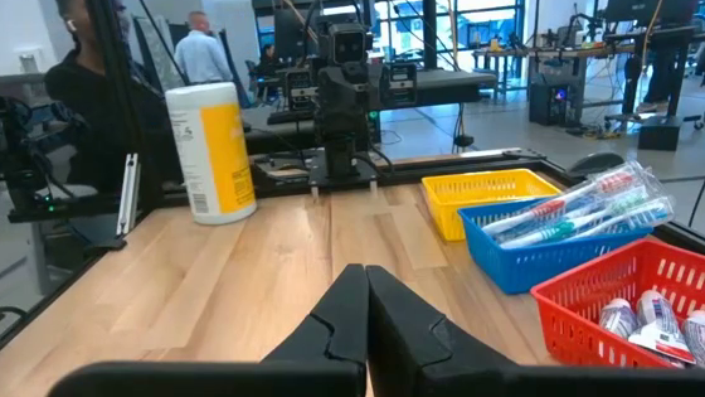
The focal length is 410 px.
In this picture, how far from the camera is point (704, 327)? A rough figure will do.
Answer: 32 centimeters from the camera.
camera to point (257, 209) distance pls
A rough figure will do.
Answer: Looks like 70 centimeters.
In this picture, how far from the camera is point (494, 5)? A rough figure will do.
Answer: Looks like 480 centimeters.
i need the depth for point (681, 6)
A rough figure will do.
Answer: It's about 382 centimeters away.
What is the true 3D distance from point (654, 54) to point (704, 327)? A rough figure will do.
Answer: Looks like 477 centimeters.
What's the depth to point (68, 216)? A rough figure will do.
Answer: Estimated at 74 centimeters.
Is it the case that point (654, 54) lies farther from the camera than point (661, 265)? Yes or no?
Answer: Yes
